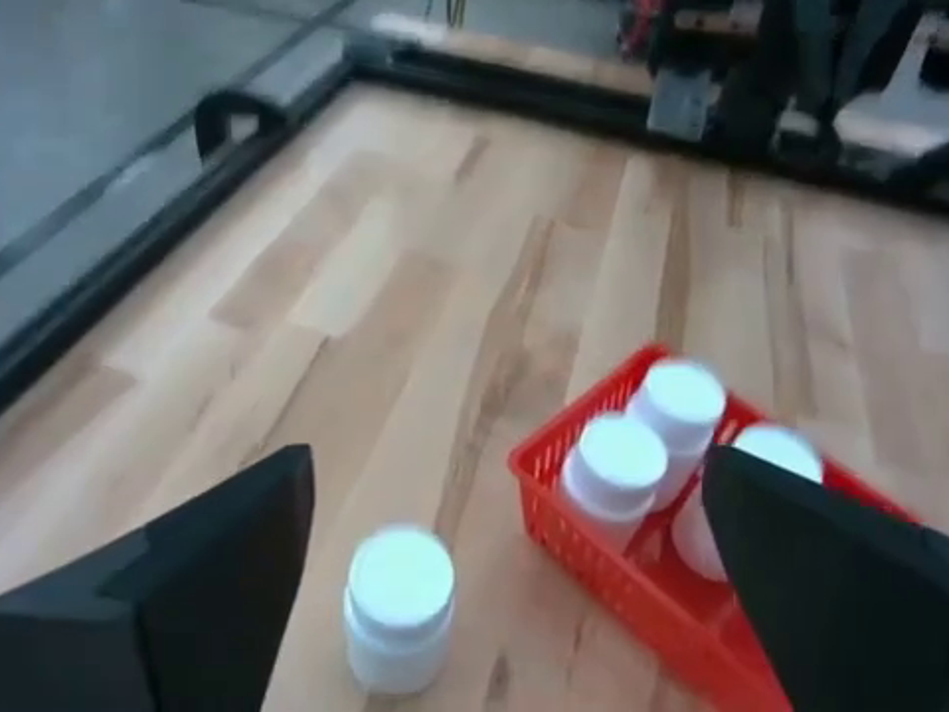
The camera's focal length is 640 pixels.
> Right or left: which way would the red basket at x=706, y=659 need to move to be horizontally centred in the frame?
left
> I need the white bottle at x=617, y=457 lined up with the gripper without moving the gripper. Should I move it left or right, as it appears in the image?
left
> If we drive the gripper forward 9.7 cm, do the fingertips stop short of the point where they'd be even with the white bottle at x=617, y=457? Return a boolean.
true
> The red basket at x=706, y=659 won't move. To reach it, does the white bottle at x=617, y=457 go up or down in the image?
down
